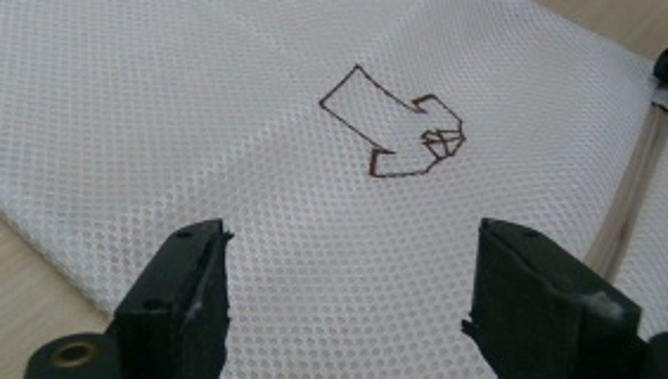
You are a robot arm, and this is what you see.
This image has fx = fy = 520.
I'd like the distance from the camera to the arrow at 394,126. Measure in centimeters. 23.8 cm
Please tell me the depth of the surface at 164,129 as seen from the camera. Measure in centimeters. 20.9 cm
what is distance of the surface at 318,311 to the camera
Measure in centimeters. 17.6 cm
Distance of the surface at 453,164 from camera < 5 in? no
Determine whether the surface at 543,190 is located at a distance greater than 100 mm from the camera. yes
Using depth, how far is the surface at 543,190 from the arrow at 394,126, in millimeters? 73 mm
